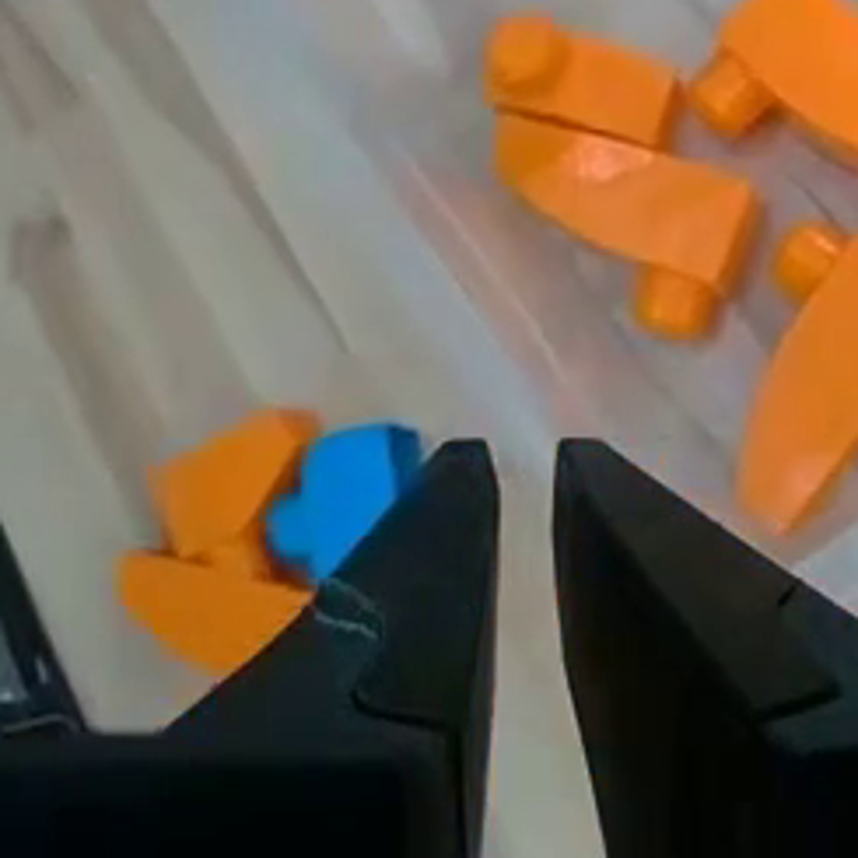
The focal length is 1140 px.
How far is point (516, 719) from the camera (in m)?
0.411
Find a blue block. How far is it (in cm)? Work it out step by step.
Pixel: (358, 464)
Endpoints: (282, 559), (394, 425)
Size in pixels = √((394 - 282)² + (559 - 425)²) = 175 px
Physical size ≈ 6.8 cm
Depth = focal length × physical size / size in pixels = 1140 × 6.8 / 175 = 44.3 cm
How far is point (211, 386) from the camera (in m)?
0.488
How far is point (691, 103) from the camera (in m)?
0.407
